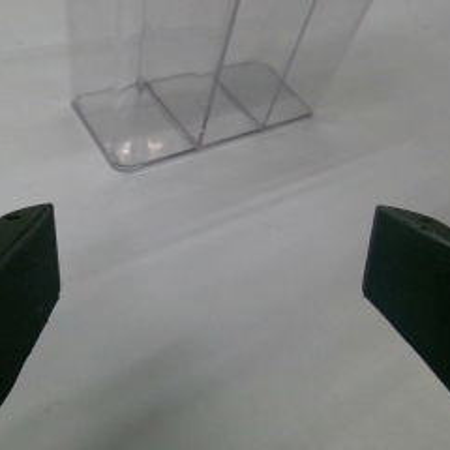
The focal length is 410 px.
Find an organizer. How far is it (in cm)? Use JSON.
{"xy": [197, 72], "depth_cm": 16.6}
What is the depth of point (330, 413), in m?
0.14
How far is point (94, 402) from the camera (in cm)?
12.5
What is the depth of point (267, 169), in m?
0.20
